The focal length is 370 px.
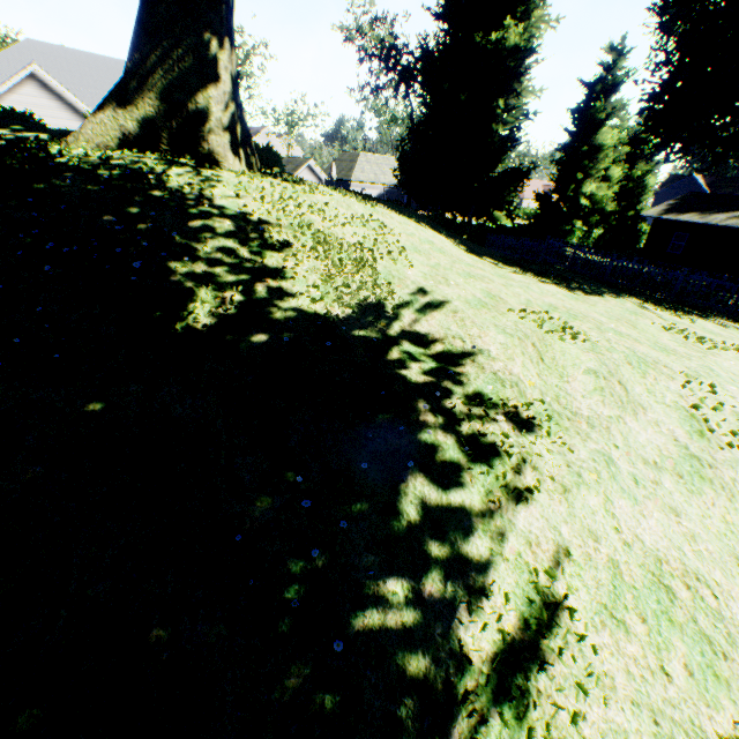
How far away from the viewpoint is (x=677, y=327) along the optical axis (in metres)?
9.37

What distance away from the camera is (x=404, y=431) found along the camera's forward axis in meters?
4.68

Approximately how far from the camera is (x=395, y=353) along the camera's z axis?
5.89m

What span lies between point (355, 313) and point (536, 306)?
4.26 meters

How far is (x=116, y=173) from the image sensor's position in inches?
299

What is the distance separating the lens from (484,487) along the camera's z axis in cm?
428

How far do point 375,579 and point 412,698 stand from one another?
0.87 m

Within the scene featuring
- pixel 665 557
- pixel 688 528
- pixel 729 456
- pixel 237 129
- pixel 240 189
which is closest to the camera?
pixel 665 557

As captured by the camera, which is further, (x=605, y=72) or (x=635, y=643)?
(x=605, y=72)

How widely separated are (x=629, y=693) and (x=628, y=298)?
1118cm

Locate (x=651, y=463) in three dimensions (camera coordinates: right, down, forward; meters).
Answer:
(3.83, 1.28, 5.01)

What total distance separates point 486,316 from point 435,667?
17.4 ft

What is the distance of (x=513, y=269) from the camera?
37.0ft

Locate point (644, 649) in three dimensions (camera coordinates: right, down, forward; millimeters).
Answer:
(2646, 2691, 3551)

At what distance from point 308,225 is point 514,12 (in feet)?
115

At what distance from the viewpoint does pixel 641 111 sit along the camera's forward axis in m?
23.8

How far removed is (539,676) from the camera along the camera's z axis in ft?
10.7

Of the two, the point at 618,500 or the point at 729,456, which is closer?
the point at 618,500

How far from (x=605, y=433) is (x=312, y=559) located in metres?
4.31

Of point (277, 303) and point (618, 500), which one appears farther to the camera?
point (277, 303)

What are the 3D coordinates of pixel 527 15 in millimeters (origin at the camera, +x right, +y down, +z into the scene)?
(12617, -28330, 29578)

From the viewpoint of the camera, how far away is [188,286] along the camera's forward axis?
235 inches

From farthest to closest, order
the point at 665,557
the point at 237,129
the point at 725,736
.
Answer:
the point at 237,129 → the point at 665,557 → the point at 725,736
